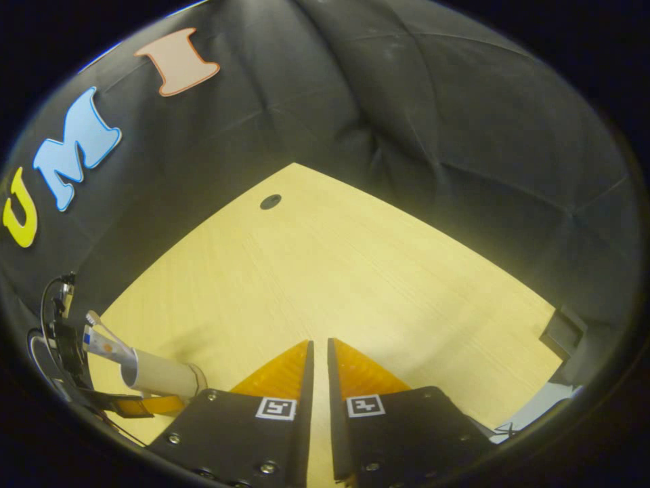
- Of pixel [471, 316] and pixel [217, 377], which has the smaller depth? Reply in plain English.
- In the depth comparison of pixel [471, 316] and pixel [217, 377], the closer one is pixel [471, 316].
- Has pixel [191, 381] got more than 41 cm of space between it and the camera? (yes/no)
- No
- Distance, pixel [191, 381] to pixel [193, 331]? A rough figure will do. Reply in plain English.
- The real-world distance between pixel [191, 381] and pixel [193, 331] is approximately 12 cm.
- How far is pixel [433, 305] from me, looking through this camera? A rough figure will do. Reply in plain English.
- The picture puts pixel [433, 305] at a depth of 22 cm.
